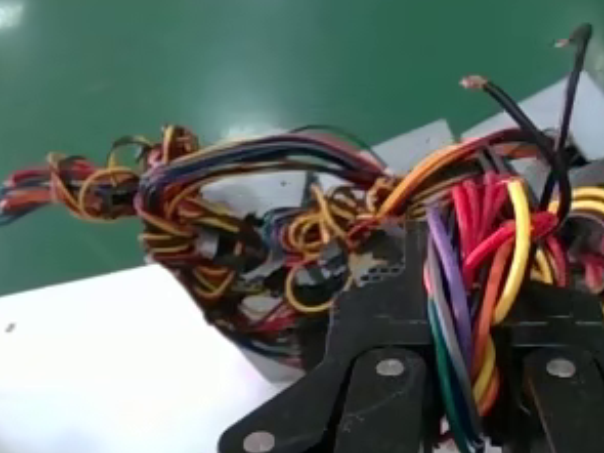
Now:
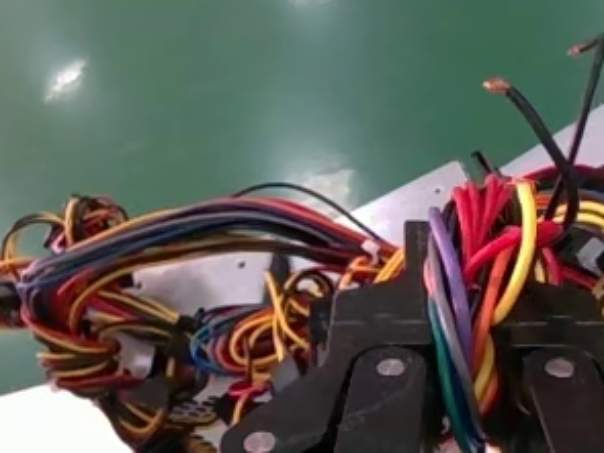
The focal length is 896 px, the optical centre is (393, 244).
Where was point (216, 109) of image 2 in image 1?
[185, 57]
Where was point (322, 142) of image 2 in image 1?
[285, 96]
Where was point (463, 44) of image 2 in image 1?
[420, 15]
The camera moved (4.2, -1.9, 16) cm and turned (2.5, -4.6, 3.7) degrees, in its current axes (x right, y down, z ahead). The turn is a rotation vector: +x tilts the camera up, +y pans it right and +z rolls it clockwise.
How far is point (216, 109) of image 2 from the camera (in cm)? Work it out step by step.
Match in image 1: (185, 57)
Lens distortion: small
Without the rotation = (185, 57) rotated by (-2.5, 4.6, -3.7) degrees = (251, 111)
Disparity in x = 251 - 216 = 35 px
Pixels from centre = 251 - 393 = -142 px
Depth = (focal length * move right - pixels from centre * move ahead) / disparity = (896 * 4.2 - (-142) * 16) / 35 = (3763.2 - (-2272)) / 35 = 6035.2 / 35 = 172.4 cm
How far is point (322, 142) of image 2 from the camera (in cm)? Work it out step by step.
Match in image 1: (285, 96)
Lens distortion: small
Without the rotation = (285, 96) rotated by (-2.5, 4.6, -3.7) degrees = (350, 142)
Disparity in x = 350 - 322 = 28 px
Pixels from centre = 350 - 393 = -43 px
Depth = (focal length * move right - pixels from centre * move ahead) / disparity = (896 * 4.2 - (-43) * 16) / 28 = (3763.2 - (-688)) / 28 = 4451.2 / 28 = 159.0 cm
